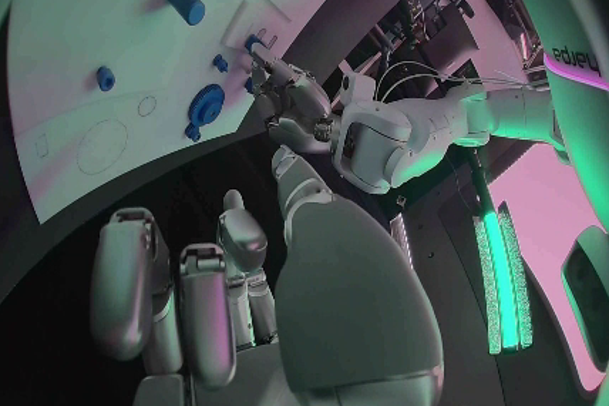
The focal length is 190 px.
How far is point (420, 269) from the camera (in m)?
1.673
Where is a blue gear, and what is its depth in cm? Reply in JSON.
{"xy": [208, 101], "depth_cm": 24.1}
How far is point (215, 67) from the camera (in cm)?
21.4
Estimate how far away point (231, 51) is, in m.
0.211
